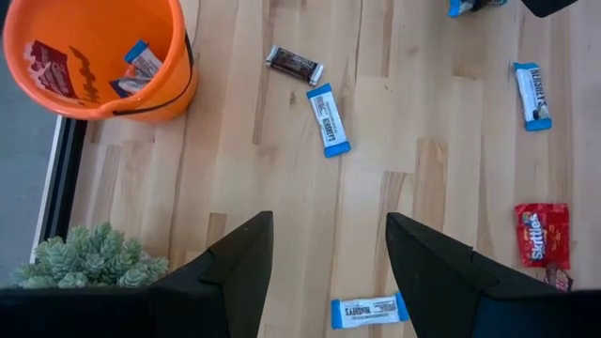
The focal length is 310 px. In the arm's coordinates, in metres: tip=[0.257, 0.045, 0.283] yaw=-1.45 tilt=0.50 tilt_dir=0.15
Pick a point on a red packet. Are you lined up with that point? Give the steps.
Red packet: at (543, 217)
Going straight down, the gripper lands at: (316, 220)
Error right in the picture ≈ 0.294 m
Error up in the picture ≈ 0.003 m
Picture right, in the arm's axes = (cos(yaw), sin(yaw)) = (cos(-1.45), sin(-1.45)) = (0.121, -0.993)
Picture up, in the arm's axes = (-sin(yaw), cos(yaw)) = (0.993, 0.121)
Move = error right × picture right + error up × picture up = 0.294 × (0.121, -0.993) + 0.003 × (0.993, 0.121) = (0.039, -0.292) m
Target = tip + move = (0.257, 0.045) + (0.039, -0.292) = (0.296, -0.247) m
Distance to move = √(0.039² + (-0.292)²) = 0.295 m
Lined up (within 0.02 m)? 0.295 ≥ 0.02, so no
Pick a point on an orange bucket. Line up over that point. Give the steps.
Orange bucket: at (69, 38)
Going straight down, the gripper lands at: (316, 220)
Error right in the picture ≈ -0.278 m
Error up in the picture ≈ 0.205 m
Picture right, in the arm's axes = (cos(yaw), sin(yaw)) = (cos(-1.45), sin(-1.45)) = (0.121, -0.993)
Picture up, in the arm's axes = (-sin(yaw), cos(yaw)) = (0.993, 0.121)
Move = error right × picture right + error up × picture up = -0.278 × (0.121, -0.993) + 0.205 × (0.993, 0.121) = (0.170, 0.301) m
Target = tip + move = (0.257, 0.045) + (0.170, 0.301) = (0.427, 0.346) m
Distance to move = √(0.170² + 0.301²) = 0.346 m
Already lined up (within 0.02 m)? 0.346 ≥ 0.02, so no
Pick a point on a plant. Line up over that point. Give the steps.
Plant: at (99, 259)
Going straight down, the gripper lands at: (316, 220)
Error right in the picture ≈ -0.213 m
Error up in the picture ≈ -0.037 m
Picture right, in the arm's axes = (cos(yaw), sin(yaw)) = (cos(-1.45), sin(-1.45)) = (0.121, -0.993)
Picture up, in the arm's axes = (-sin(yaw), cos(yaw)) = (0.993, 0.121)
Move = error right × picture right + error up × picture up = -0.213 × (0.121, -0.993) + (-0.037) × (0.993, 0.121) = (-0.063, 0.207) m
Target = tip + move = (0.257, 0.045) + (-0.063, 0.207) = (0.194, 0.252) m
Distance to move = √((-0.063)² + 0.207²) = 0.216 m
Already lined up (within 0.02 m)? 0.216 ≥ 0.02, so no
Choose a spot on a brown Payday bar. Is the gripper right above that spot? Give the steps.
Brown Payday bar: at (285, 61)
Going straight down, the gripper lands at: (316, 220)
Error right in the picture ≈ -0.041 m
Error up in the picture ≈ 0.216 m
Picture right, in the arm's axes = (cos(yaw), sin(yaw)) = (cos(-1.45), sin(-1.45)) = (0.121, -0.993)
Picture up, in the arm's axes = (-sin(yaw), cos(yaw)) = (0.993, 0.121)
Move = error right × picture right + error up × picture up = -0.041 × (0.121, -0.993) + 0.216 × (0.993, 0.121) = (0.210, 0.067) m
Target = tip + move = (0.257, 0.045) + (0.210, 0.067) = (0.467, 0.112) m
Distance to move = √(0.210² + 0.067²) = 0.220 m
Lined up (within 0.02 m)? 0.220 ≥ 0.02, so no
